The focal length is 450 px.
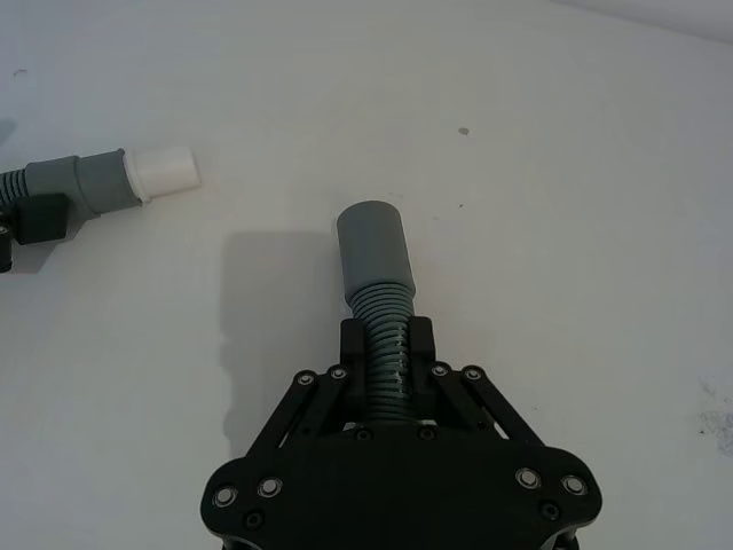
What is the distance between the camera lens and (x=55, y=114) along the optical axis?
0.250m

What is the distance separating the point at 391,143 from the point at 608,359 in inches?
6.13

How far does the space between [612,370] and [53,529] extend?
223 millimetres

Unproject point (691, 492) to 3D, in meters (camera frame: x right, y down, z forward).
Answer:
(0.126, 0.085, 0.175)

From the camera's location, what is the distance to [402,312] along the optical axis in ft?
0.563

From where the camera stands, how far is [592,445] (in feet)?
0.595

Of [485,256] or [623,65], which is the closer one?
[485,256]

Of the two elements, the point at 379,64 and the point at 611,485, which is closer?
the point at 611,485

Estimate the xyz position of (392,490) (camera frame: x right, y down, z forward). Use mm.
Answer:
(5, 49, 102)

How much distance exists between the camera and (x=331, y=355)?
0.193 m

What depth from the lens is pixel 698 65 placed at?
12.08 inches

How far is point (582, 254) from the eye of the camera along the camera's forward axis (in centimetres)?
22.4

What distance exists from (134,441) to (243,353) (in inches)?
1.99

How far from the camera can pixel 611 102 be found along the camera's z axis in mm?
284

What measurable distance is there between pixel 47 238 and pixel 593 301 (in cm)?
24.4

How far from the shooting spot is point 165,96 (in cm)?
26.2

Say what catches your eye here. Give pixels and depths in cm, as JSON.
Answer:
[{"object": "socket hose", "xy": [372, 245], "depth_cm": 18.3}]

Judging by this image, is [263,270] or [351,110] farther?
[351,110]
